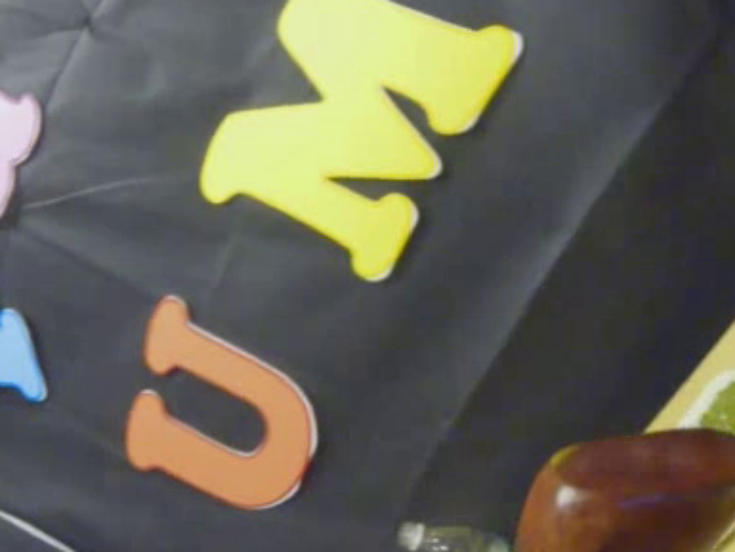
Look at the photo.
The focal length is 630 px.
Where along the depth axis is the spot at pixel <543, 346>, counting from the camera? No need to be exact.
Roughly 72 centimeters.
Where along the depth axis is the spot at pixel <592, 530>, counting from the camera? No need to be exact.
Roughly 7 centimeters.
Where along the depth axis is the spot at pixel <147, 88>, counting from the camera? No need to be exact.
Roughly 80 centimeters.
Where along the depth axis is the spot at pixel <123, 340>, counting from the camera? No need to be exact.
Roughly 87 centimeters.
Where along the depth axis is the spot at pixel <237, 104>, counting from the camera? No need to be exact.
Roughly 77 centimeters.
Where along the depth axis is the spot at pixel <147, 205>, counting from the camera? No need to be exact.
Roughly 84 centimeters.
